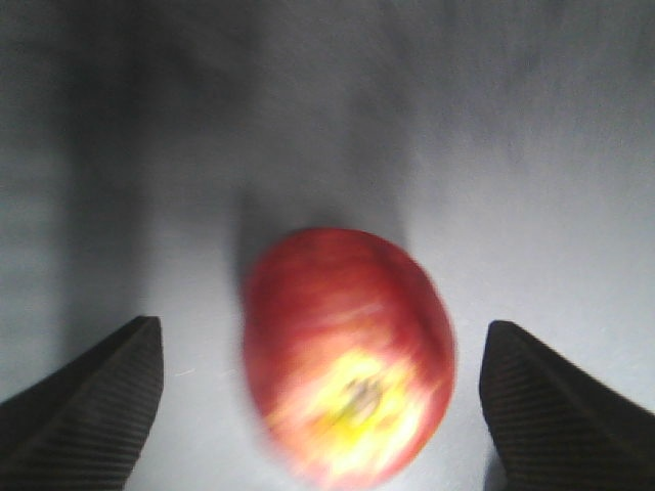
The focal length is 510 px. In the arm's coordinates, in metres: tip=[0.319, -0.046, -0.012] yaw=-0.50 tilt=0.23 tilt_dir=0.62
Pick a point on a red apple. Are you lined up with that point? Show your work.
Red apple: at (349, 343)
Where the gripper would land: (320, 327)
Offset right in the image ≈ 0.008 m
Offset up in the image ≈ -0.004 m
Image right, in the arm's axes = (cos(yaw), sin(yaw)) = (cos(-0.50), sin(-0.50)) = (0.878, -0.479)
Image up, in the arm's axes = (-sin(yaw), cos(yaw)) = (0.479, 0.878)
Move = offset right × image right + offset up × image up = 0.008 × (0.878, -0.479) + (-0.004) × (0.479, 0.878) = (0.005, -0.007) m
Goal = tip + move = (0.319, -0.046) + (0.005, -0.007) = (0.324, -0.053) m
Distance to move = √(0.005² + (-0.007)²) = 0.009 m
Lined up (within 0.02 m)? 0.009 < 0.02, so yes
